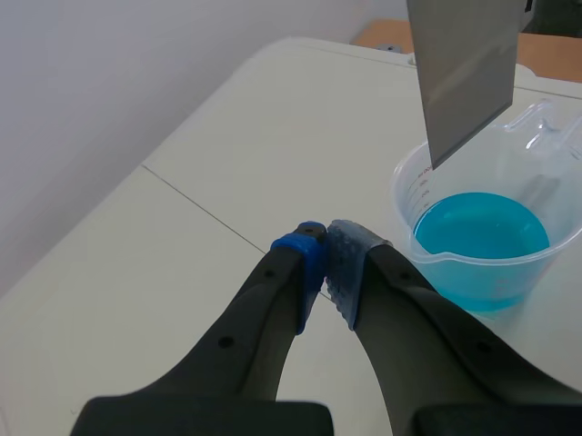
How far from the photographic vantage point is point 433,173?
0.231 m

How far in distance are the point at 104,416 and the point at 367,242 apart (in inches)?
2.81

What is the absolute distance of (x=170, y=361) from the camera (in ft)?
0.955

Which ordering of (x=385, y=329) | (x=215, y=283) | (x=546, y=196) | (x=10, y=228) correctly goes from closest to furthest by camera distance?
(x=385, y=329)
(x=546, y=196)
(x=215, y=283)
(x=10, y=228)

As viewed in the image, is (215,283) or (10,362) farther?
(10,362)

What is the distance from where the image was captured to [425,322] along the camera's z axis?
2.57 inches

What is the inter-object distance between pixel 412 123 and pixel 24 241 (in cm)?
55.5

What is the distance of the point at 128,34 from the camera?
1.675 ft

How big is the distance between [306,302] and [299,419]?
0.059 m

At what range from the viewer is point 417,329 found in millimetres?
68

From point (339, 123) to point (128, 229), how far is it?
0.259 metres

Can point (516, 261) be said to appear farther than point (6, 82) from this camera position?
No

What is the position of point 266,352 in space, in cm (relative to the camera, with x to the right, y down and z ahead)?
(-0.5, 2.4, 6.8)

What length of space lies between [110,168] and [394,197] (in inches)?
20.18

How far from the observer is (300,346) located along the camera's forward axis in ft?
0.853

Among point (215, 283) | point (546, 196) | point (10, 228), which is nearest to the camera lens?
point (546, 196)

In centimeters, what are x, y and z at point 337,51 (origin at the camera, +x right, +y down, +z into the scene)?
(5.4, -21.5, 44.0)

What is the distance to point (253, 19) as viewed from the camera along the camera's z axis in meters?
0.636

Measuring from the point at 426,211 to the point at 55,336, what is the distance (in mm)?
364

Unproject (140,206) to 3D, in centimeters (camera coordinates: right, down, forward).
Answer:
(-17.8, -2.1, 41.3)

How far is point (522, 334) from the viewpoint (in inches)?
8.44

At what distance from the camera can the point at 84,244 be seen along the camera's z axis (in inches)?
16.19

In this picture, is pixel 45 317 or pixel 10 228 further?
pixel 10 228
